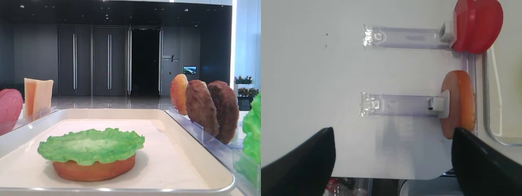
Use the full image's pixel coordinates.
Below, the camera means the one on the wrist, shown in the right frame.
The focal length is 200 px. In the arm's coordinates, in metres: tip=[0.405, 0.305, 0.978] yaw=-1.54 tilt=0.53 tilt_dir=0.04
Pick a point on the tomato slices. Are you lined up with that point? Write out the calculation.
Tomato slices: pixel (477, 24)
Going straight down, the gripper lands at: (392, 125)
Gap right in the image ~ 0.115 m
Gap up in the image ~ 0.135 m
Image right, in the arm's axes = (cos(yaw), sin(yaw)) = (cos(-1.54), sin(-1.54)) = (0.031, -1.000)
Image up, in the arm's axes = (-sin(yaw), cos(yaw)) = (1.000, 0.031)
Move = gap right * image right + gap up * image up = 0.115 * (0.031, -1.000) + 0.135 * (1.000, 0.031) = (0.139, -0.111) m
Goal = tip + move = (0.405, 0.305) + (0.139, -0.111) = (0.544, 0.194) m
Length of the move = sqrt(0.139**2 + (-0.111)**2) = 0.178 m
Lined up (within 0.02 m)? 0.178 >= 0.02, so no
